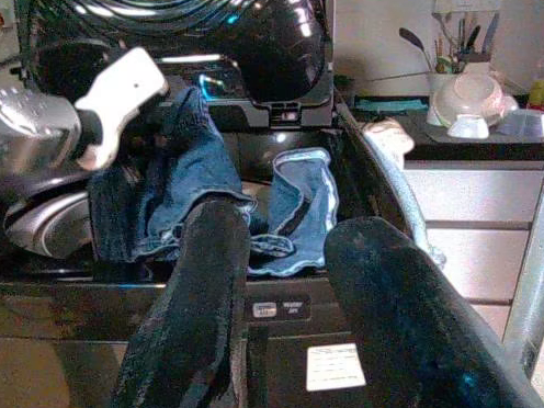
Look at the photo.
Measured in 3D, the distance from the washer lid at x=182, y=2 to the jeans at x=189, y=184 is 26.6cm.
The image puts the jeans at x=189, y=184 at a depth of 47.1cm.
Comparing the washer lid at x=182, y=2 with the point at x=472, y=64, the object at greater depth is the point at x=472, y=64.
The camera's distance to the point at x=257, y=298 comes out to 35.3cm.
